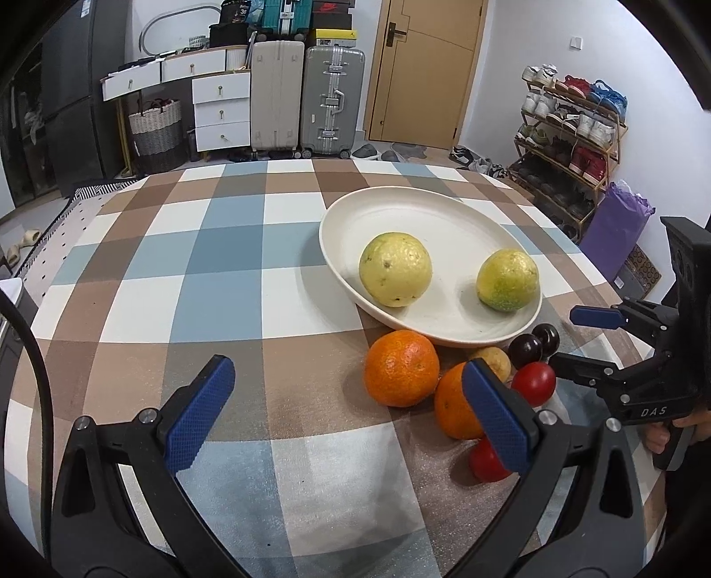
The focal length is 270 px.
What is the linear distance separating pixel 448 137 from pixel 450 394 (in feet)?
10.01

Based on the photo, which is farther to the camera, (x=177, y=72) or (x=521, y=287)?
(x=177, y=72)

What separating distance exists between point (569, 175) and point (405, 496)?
6.158 ft

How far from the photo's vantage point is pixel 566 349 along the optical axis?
0.18 m

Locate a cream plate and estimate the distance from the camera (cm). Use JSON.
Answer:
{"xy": [391, 213], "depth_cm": 27.8}

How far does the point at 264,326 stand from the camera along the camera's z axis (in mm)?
169

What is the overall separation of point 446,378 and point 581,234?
5.333 feet

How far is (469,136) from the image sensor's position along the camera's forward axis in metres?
2.47

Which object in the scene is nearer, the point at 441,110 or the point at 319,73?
the point at 319,73

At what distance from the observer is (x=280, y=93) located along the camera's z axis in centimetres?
137.0

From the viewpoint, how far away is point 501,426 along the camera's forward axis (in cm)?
6.8

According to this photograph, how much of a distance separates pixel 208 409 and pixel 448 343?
129 mm

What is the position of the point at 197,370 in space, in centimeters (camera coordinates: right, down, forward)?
(-8.9, 5.4, 13.7)

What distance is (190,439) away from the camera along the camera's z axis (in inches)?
2.52

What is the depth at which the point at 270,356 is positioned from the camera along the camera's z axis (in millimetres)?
153

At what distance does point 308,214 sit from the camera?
0.27 metres

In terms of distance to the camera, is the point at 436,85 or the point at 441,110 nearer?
the point at 436,85

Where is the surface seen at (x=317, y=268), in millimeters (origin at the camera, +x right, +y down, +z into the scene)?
(-24, -8, 215)

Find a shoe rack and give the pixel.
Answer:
(573, 133)
